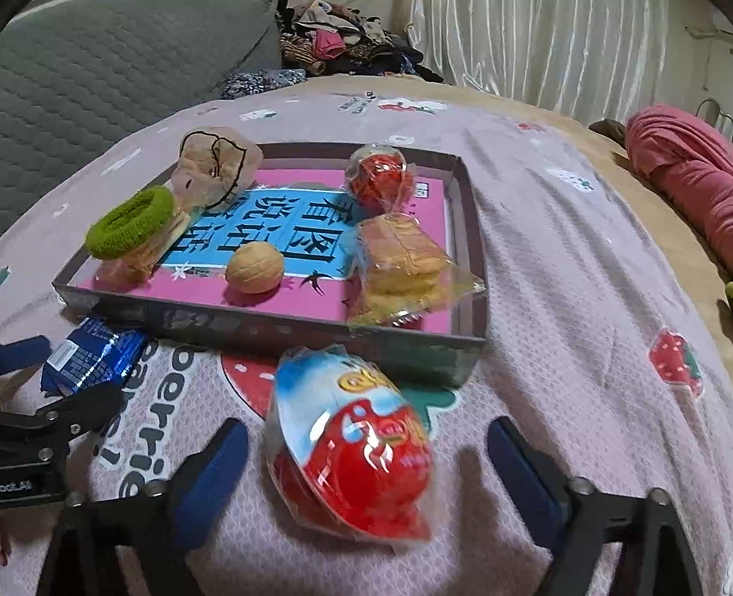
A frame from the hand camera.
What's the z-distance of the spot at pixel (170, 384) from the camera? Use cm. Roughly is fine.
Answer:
14 cm
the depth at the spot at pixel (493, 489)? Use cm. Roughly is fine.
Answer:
10 cm
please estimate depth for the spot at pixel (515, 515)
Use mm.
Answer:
90 mm
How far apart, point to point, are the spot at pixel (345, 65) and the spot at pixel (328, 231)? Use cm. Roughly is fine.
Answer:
161 cm
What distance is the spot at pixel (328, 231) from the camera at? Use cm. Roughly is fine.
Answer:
23 cm
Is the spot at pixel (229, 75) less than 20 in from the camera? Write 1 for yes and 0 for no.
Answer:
0
